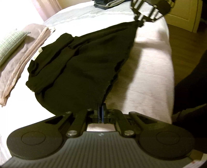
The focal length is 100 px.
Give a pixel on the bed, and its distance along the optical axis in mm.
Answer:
[148,72], 256 mm

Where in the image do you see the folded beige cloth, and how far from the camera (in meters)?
[26, 56], 0.521 meters

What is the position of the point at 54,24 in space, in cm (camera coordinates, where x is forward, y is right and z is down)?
(82.9, -54.6, -67.5)

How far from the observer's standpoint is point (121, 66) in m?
0.268

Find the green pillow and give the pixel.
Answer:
[10,42]

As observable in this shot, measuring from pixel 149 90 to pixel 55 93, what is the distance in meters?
0.288

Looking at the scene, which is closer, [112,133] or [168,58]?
[112,133]

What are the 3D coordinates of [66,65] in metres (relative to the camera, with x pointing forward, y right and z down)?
(0.351, -0.141, -0.073)

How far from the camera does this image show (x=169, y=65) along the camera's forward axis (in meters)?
0.252

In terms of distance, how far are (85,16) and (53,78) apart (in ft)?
2.089

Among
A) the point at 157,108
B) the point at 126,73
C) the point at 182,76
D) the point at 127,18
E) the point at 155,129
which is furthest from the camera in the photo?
the point at 182,76

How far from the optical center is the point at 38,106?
308mm

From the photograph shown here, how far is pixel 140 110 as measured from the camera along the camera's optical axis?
8.44 inches

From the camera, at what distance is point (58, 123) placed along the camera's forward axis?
0.072 meters

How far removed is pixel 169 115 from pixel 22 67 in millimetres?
845

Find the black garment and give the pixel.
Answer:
(80, 61)

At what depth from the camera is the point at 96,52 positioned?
0.313m

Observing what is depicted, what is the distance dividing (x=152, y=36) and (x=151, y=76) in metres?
0.204

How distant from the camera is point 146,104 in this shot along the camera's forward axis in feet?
0.711

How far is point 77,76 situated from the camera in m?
0.299

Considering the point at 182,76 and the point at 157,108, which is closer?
the point at 157,108
